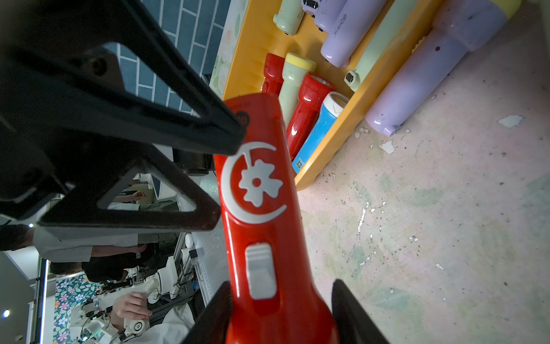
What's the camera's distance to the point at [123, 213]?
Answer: 90 millimetres
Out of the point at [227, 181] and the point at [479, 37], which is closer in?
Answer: the point at [227, 181]
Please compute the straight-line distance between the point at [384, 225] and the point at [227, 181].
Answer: 232 millimetres
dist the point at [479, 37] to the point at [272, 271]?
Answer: 221 millimetres
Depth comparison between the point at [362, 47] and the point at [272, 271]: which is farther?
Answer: the point at [362, 47]
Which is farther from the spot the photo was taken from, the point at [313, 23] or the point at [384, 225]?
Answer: the point at [313, 23]
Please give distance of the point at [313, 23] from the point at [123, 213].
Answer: 338 millimetres
